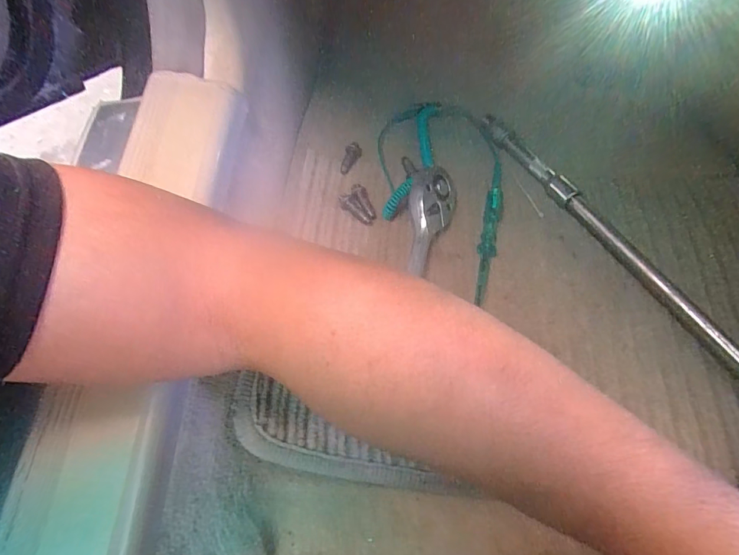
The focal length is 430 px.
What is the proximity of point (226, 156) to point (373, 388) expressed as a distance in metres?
0.240

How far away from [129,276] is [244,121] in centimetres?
20.2

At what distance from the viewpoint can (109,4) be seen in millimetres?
314

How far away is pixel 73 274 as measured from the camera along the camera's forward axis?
6.44 inches

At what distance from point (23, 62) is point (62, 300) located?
1.066ft

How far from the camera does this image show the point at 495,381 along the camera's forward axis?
172 mm

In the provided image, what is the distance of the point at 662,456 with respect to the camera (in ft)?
0.506

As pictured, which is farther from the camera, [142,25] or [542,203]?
[542,203]

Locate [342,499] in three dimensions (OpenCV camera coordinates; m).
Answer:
(-0.019, 0.157, 0.301)

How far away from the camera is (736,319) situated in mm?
349

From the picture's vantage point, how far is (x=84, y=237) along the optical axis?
172 mm

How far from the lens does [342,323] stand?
0.597ft

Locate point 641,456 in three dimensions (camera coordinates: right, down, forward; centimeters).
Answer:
(9.9, 6.5, 15.5)

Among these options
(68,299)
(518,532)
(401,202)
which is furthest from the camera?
(401,202)

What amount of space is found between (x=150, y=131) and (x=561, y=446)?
339 mm

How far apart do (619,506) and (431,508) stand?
0.171 m

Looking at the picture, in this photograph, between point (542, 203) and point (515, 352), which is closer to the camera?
point (515, 352)

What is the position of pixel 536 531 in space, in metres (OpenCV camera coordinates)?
(0.113, 0.171, 0.287)

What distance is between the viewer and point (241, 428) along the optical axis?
10.56 inches

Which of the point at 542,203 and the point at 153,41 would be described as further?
the point at 542,203

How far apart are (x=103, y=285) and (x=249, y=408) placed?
13.7 cm

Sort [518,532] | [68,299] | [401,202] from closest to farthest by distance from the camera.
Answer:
[68,299] < [518,532] < [401,202]

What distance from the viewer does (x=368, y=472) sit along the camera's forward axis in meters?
0.293
